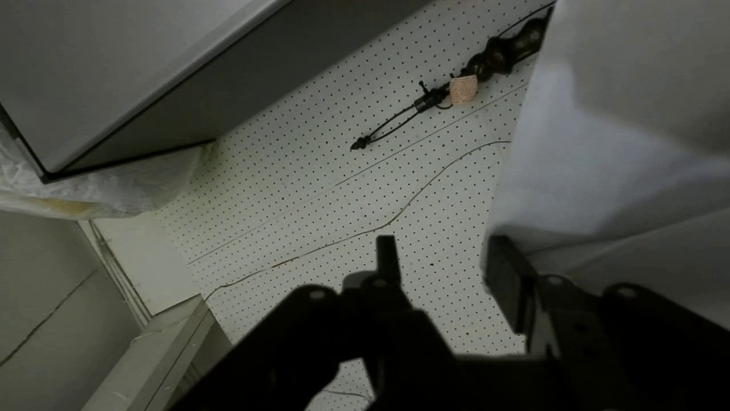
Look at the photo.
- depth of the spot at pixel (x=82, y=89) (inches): 20.8
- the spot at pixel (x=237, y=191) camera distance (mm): 1006
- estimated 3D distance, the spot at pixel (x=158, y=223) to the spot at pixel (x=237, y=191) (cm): 26.4
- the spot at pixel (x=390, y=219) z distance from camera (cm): 94.7
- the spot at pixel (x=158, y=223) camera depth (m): 1.097
